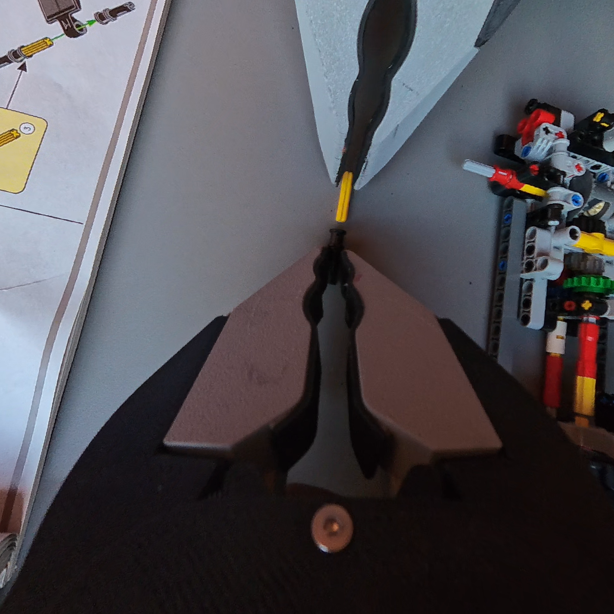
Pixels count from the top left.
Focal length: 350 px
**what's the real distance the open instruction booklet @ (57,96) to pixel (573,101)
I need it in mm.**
258 millimetres

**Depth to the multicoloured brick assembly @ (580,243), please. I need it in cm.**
14.8 centimetres

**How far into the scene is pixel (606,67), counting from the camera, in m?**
0.188 metres

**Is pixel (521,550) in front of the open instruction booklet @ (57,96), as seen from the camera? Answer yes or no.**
yes

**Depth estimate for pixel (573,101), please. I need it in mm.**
182 millimetres

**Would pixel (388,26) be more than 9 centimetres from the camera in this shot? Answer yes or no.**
yes

